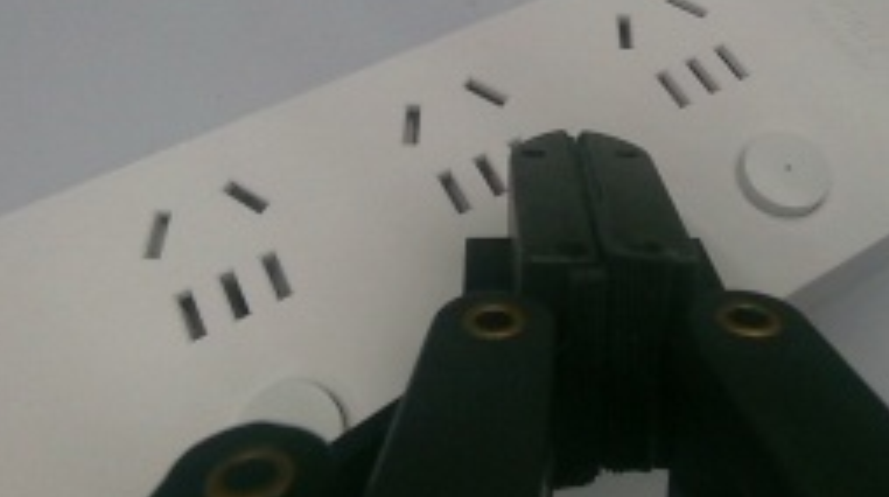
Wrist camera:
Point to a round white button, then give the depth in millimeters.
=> (x=785, y=169), 119 mm
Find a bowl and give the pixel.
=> Not in frame.
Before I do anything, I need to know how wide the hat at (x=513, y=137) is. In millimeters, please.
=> No hat in view.
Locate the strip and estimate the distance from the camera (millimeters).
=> (x=271, y=260), 112 mm
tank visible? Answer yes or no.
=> No.
